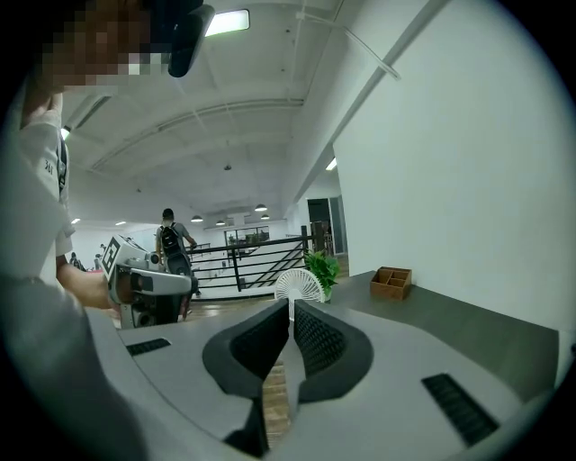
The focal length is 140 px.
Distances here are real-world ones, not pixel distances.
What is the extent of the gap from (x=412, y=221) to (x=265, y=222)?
496.3 cm

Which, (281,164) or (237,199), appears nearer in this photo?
(281,164)

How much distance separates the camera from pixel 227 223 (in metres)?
5.46

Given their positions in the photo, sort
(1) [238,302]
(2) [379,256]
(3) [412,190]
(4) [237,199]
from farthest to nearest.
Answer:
(4) [237,199] → (1) [238,302] → (2) [379,256] → (3) [412,190]

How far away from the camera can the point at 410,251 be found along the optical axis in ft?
2.17

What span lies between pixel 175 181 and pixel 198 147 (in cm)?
204.7

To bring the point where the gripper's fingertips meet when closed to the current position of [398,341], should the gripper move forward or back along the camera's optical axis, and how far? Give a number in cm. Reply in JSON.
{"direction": "back", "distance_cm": 6.2}

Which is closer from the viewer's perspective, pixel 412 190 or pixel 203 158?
pixel 412 190

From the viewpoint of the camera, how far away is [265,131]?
2795mm

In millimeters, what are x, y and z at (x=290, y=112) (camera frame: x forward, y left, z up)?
(2313, -3, 2521)

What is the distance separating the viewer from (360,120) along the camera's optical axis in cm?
87.4

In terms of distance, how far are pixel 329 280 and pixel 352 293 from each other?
0.20m

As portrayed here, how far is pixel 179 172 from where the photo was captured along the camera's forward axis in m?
3.41

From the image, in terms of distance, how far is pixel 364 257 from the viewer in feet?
3.82

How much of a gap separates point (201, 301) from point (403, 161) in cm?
349.0

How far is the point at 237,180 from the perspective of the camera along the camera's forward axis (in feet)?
15.79

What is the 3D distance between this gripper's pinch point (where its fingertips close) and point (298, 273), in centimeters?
26.0

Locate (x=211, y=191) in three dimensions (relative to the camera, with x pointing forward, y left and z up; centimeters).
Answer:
(493.9, 316.2, 168.3)

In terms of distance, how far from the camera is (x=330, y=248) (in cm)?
504.3

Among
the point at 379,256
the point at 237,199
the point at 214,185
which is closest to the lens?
the point at 379,256

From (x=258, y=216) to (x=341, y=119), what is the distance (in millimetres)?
4665

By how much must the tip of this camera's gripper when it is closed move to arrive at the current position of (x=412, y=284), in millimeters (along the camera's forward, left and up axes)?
(526, -753, -259)

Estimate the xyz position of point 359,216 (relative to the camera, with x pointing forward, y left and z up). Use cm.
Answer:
(117.5, -64.2, 15.1)

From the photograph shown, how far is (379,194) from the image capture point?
0.88 metres

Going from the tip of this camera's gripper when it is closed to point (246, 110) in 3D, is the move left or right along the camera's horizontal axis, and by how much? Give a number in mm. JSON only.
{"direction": "left", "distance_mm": 783}

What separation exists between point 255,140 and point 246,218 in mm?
3037

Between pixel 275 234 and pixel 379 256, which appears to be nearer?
pixel 379 256
